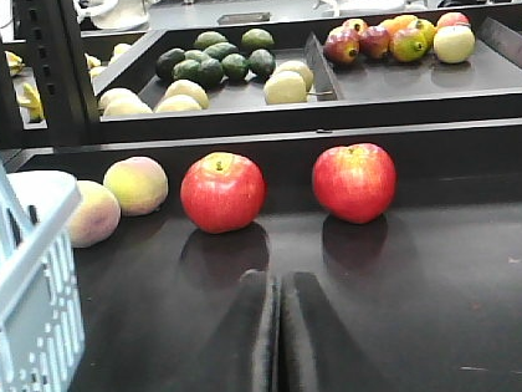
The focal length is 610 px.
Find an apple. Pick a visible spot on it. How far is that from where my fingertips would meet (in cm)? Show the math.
Where the fingertips would meet: pixel (276, 317), depth ≈ 12.0 cm
Apple: pixel (223, 188), depth ≈ 69.4 cm
Ahead = object depth − fingertip depth = 69.4 − 12.0 = 57.4 cm
Right of the fingertips ≈ -6.0 cm
Down from the fingertips ≈ -0.2 cm
Distance = √(ahead² + right² + down²) = √(57.4² + (-6.0)² + (-0.2)²) = 57.7 cm
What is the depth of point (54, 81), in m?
0.833
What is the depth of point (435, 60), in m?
1.383
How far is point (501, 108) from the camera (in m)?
0.897
